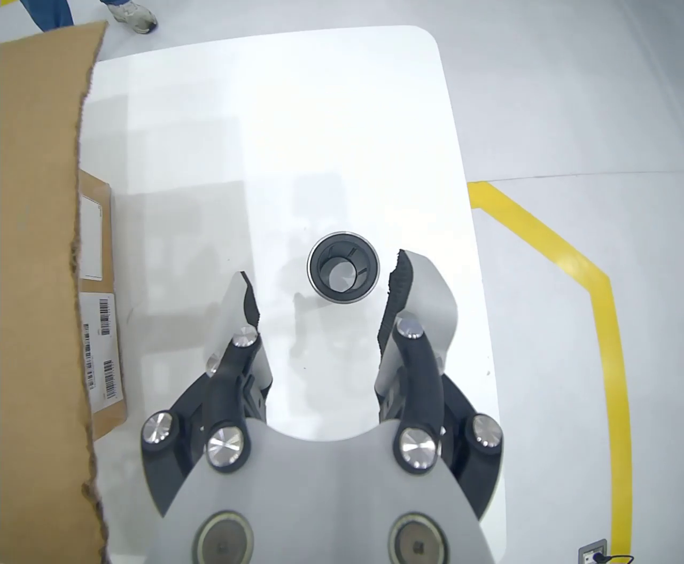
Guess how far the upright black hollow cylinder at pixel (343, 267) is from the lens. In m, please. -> Approximately 0.241 metres.
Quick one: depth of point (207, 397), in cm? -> 7.1 centimetres, roughly.
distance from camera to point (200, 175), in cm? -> It's 25.3 centimetres away.
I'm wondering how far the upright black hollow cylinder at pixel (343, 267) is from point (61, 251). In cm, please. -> Close to 18.9 centimetres.
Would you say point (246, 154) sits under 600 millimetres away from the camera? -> Yes.
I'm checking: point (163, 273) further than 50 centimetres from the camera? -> No.
